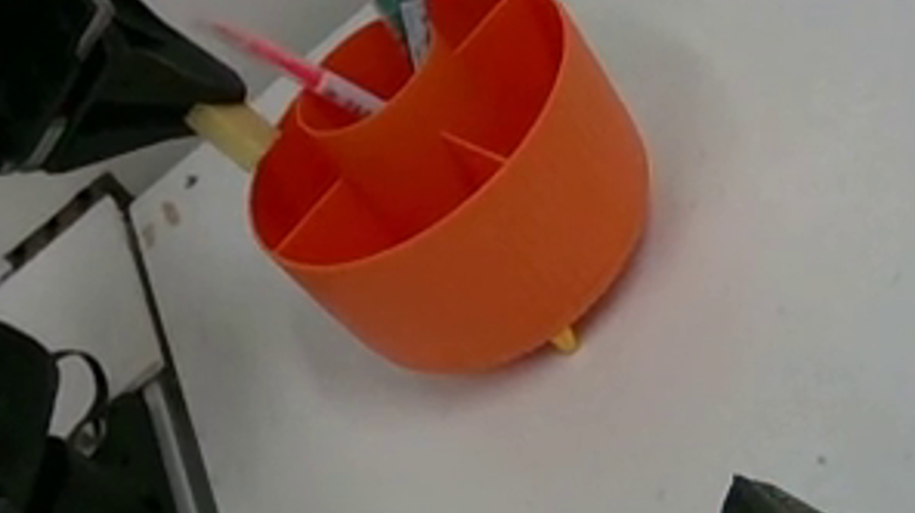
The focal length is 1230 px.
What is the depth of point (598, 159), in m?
0.444
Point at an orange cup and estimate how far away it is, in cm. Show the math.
Pixel: (459, 224)
Endpoints: (334, 317), (585, 48)
Span in the image = √((585 - 334)² + (317 - 48)²) = 368 px
True span ≈ 13.5 cm
Depth = focal length × true span / span in the image = 1230 × 13.5 / 368 = 45.1 cm
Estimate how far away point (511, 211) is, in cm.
42.3
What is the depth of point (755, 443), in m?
0.412
